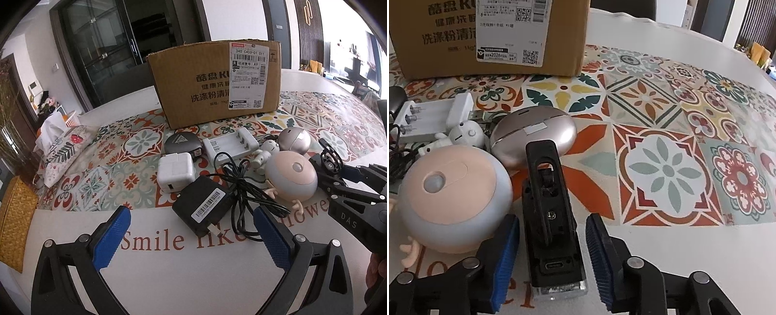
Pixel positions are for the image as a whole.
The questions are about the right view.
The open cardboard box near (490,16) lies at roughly 182 mm from the camera.
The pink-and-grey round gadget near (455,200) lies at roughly 100 mm from the camera.
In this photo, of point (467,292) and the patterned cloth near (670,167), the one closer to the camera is point (467,292).
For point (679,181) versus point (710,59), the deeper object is point (710,59).
